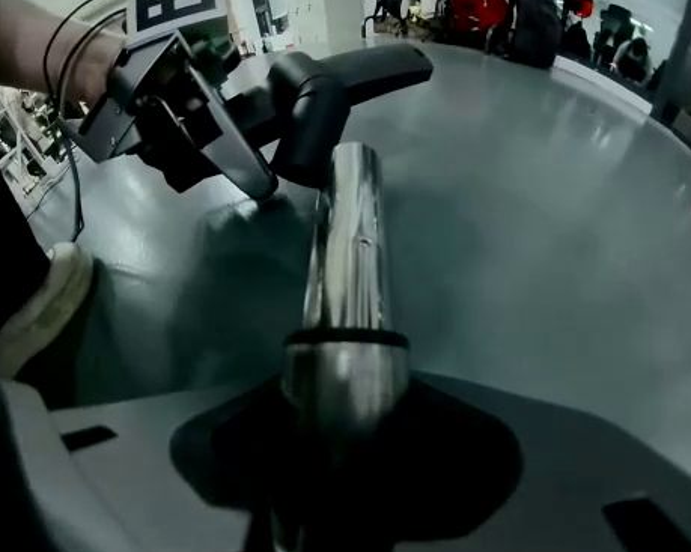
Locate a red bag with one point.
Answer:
(474, 5)

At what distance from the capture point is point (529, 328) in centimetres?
12.4

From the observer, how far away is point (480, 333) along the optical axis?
127mm

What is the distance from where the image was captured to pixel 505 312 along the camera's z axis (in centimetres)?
13.2

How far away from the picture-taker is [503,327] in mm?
127

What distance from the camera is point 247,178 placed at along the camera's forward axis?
15.7 centimetres

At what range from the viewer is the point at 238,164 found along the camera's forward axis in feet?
0.473

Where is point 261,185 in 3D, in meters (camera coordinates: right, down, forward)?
(-0.068, -0.072, 0.168)

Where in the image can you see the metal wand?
(347, 251)

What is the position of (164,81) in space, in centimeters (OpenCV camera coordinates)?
(-11.5, -12.1, 9.0)

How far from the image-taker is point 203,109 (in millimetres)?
107

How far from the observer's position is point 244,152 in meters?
0.138
